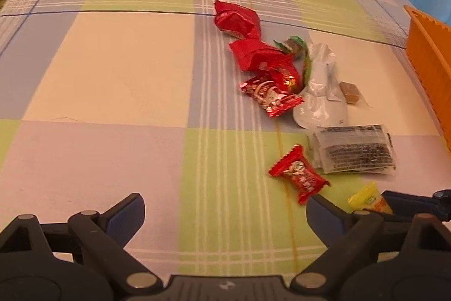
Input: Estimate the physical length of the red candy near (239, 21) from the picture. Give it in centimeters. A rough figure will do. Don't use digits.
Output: five centimetres
